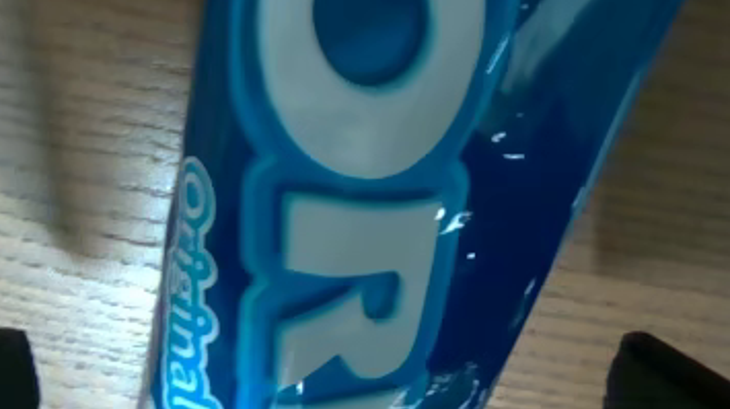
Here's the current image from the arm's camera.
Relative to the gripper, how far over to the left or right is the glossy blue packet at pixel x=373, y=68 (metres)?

0.006 meters right

